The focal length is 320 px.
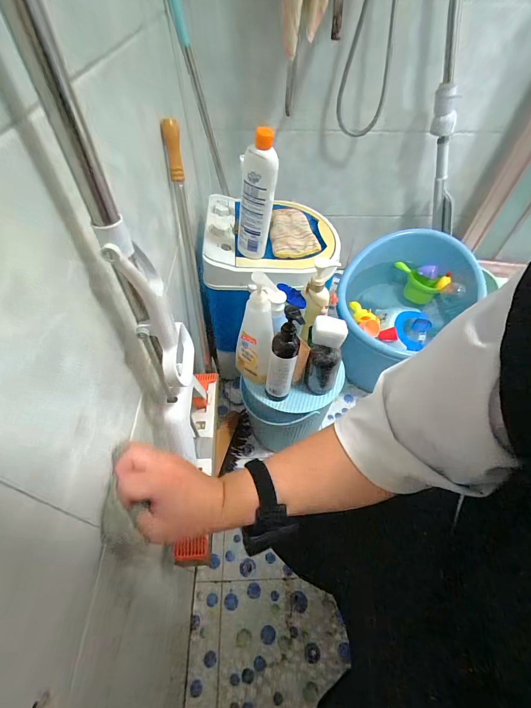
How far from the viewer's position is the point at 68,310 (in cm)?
26.0

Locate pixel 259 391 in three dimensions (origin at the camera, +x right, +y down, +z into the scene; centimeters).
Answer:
(-1.4, 9.0, 75.9)

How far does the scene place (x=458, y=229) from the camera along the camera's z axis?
1.385 meters

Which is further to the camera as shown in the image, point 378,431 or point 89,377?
point 378,431

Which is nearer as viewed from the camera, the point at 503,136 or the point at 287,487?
the point at 287,487

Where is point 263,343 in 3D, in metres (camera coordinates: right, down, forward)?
(-0.004, -0.021, 0.649)

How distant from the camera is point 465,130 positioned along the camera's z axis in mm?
1060

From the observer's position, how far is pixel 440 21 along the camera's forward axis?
0.981 metres

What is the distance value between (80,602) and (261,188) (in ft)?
2.138

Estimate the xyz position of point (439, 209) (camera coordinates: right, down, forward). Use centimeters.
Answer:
(67.9, -56.4, 124.1)

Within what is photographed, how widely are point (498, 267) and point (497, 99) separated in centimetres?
66.8

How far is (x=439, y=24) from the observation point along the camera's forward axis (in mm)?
982

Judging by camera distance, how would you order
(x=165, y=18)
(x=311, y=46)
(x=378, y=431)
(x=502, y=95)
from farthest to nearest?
(x=502, y=95)
(x=311, y=46)
(x=165, y=18)
(x=378, y=431)

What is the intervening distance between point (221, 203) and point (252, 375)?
0.492 m

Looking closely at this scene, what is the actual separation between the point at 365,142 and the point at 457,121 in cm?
27.9

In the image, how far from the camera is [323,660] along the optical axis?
683 millimetres

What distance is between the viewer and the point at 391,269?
3.835 ft

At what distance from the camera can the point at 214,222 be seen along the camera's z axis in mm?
798

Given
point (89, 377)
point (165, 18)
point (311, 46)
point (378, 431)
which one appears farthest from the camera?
point (311, 46)

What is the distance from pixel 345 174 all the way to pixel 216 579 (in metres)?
1.349

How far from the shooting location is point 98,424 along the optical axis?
0.313m

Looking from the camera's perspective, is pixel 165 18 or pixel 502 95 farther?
pixel 502 95

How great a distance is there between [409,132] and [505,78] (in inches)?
11.60
